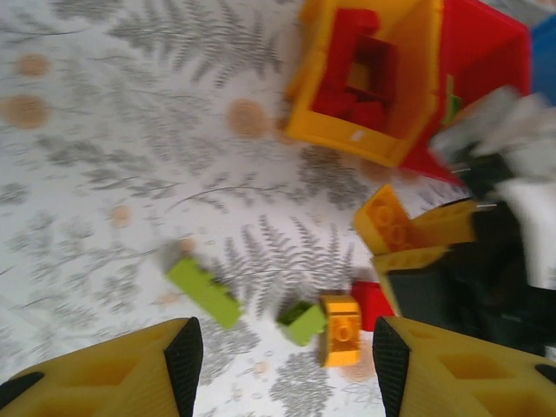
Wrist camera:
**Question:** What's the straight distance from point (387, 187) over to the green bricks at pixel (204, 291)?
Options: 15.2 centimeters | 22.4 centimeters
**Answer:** 15.2 centimeters

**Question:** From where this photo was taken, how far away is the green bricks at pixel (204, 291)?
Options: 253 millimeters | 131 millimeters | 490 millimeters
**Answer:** 253 millimeters

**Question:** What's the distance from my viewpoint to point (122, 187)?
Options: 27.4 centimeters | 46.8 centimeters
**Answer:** 27.4 centimeters

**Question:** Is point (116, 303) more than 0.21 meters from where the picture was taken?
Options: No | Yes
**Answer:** Yes

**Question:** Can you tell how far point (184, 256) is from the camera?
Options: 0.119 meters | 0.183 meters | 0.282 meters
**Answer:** 0.282 meters

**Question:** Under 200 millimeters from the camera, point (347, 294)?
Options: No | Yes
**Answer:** No

